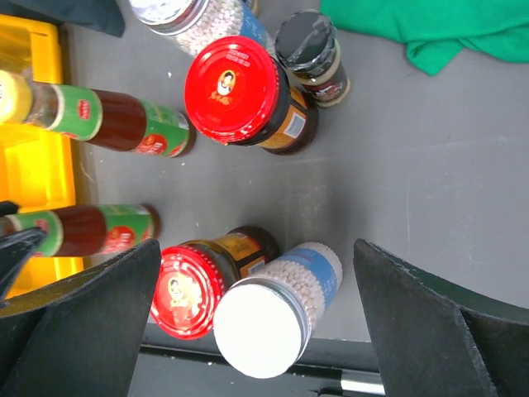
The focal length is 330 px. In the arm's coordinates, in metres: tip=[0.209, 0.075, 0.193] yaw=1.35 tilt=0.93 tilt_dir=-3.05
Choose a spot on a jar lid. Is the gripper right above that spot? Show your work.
Jar lid: at (232, 83)
Where the gripper would land: (329, 222)
Offset right in the picture ≈ -0.035 m
Offset up in the picture ≈ 0.094 m
Picture right, in the arm's axes = (cos(yaw), sin(yaw)) = (cos(1.35), sin(1.35)) = (0.219, 0.976)
Picture up, in the arm's axes = (-sin(yaw), cos(yaw)) = (-0.976, 0.219)
Move = offset right * picture right + offset up * picture up = -0.035 * (0.219, 0.976) + 0.094 * (-0.976, 0.219) = (-0.099, -0.014) m
New position = tip + move = (0.209, 0.075) + (-0.099, -0.014) = (0.110, 0.061) m
Length of the move = sqrt((-0.099)^2 + (-0.014)^2) = 0.100 m
Lined up (within 0.02 m)? 0.100 >= 0.02, so no
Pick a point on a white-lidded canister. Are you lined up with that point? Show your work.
White-lidded canister: at (267, 318)
Where the gripper would land: (329, 222)
Offset right in the picture ≈ -0.008 m
Offset up in the picture ≈ -0.047 m
Picture right, in the arm's axes = (cos(yaw), sin(yaw)) = (cos(1.35), sin(1.35)) = (0.219, 0.976)
Picture up, in the arm's axes = (-sin(yaw), cos(yaw)) = (-0.976, 0.219)
Move = offset right * picture right + offset up * picture up = -0.008 * (0.219, 0.976) + (-0.047) * (-0.976, 0.219) = (0.044, -0.018) m
New position = tip + move = (0.209, 0.075) + (0.044, -0.018) = (0.253, 0.057) m
Length of the move = sqrt(0.044^2 + (-0.018)^2) = 0.048 m
Lined up (within 0.02 m)? 0.048 >= 0.02, so no
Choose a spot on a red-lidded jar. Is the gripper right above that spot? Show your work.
Red-lidded jar: at (199, 269)
Where the gripper would land: (329, 222)
Offset right in the picture ≈ -0.062 m
Offset up in the picture ≈ -0.026 m
Picture right, in the arm's axes = (cos(yaw), sin(yaw)) = (cos(1.35), sin(1.35)) = (0.219, 0.976)
Picture up, in the arm's axes = (-sin(yaw), cos(yaw)) = (-0.976, 0.219)
Move = offset right * picture right + offset up * picture up = -0.062 * (0.219, 0.976) + (-0.026) * (-0.976, 0.219) = (0.012, -0.066) m
New position = tip + move = (0.209, 0.075) + (0.012, -0.066) = (0.221, 0.009) m
Length of the move = sqrt(0.012^2 + (-0.066)^2) = 0.067 m
Lined up (within 0.02 m)? 0.067 >= 0.02, so no
